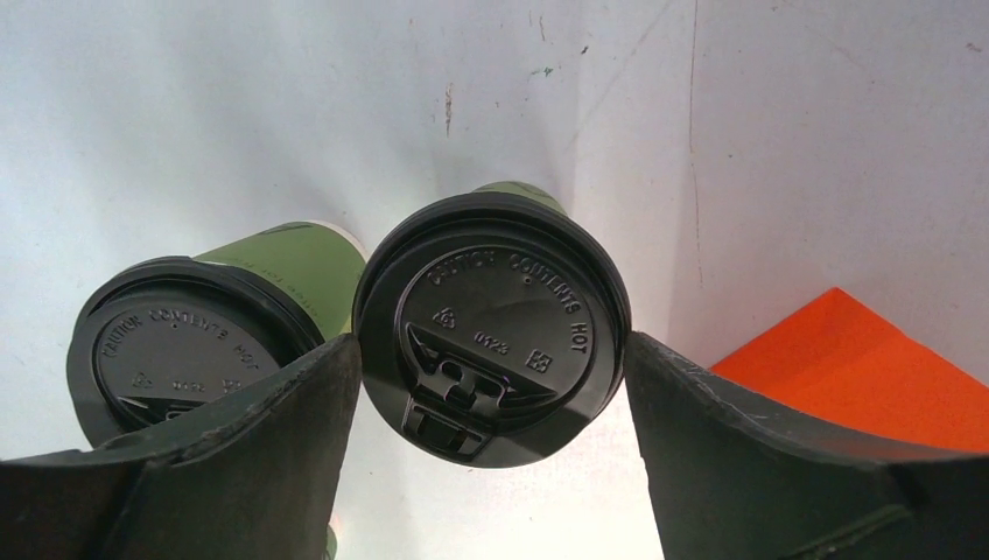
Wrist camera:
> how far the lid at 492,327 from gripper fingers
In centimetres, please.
0.4 centimeters.
